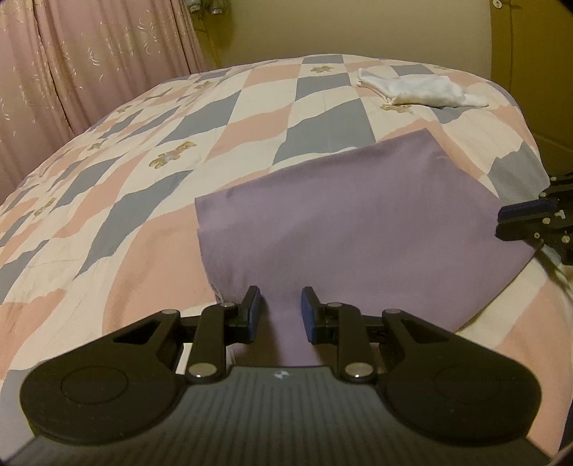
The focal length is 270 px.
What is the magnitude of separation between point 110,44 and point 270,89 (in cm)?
159.7

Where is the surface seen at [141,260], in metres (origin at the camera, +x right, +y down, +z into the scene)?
(-0.124, 0.028, 0.210)

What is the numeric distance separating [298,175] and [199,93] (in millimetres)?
699

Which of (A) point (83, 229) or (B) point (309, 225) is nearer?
(B) point (309, 225)

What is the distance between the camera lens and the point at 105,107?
52.95 inches

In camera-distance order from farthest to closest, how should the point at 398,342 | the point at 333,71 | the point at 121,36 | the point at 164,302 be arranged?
the point at 121,36, the point at 333,71, the point at 164,302, the point at 398,342

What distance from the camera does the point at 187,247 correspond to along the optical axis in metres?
0.21

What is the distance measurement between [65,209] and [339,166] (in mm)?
471

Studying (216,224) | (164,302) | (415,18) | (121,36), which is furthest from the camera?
(121,36)

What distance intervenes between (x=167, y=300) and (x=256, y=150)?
0.22 metres

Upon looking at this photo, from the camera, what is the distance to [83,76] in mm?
1130

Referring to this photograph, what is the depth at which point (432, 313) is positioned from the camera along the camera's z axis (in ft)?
0.41

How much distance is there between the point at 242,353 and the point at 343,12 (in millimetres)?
1942

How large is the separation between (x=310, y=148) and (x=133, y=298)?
0.24m

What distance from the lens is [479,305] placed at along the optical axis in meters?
0.12

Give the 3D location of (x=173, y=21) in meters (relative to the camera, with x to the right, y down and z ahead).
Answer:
(-0.827, -1.585, 1.448)

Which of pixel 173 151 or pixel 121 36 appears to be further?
pixel 121 36

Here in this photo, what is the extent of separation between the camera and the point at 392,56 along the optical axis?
134.9cm

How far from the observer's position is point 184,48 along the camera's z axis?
1.63 metres

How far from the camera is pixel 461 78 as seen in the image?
0.48 meters

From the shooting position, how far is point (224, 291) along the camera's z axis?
15.9 cm

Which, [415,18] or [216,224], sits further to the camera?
[415,18]

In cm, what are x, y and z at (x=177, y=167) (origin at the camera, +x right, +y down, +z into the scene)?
(-14.6, -8.5, 34.8)
